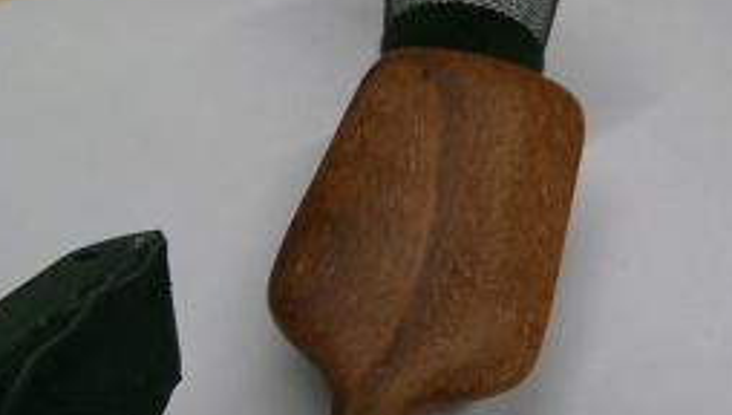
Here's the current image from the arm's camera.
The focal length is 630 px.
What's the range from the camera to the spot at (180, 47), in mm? 319mm
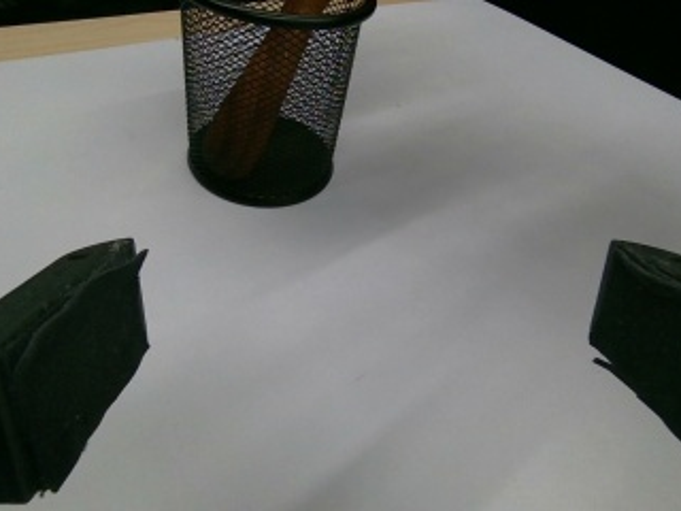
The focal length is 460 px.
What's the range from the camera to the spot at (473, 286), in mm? 232mm
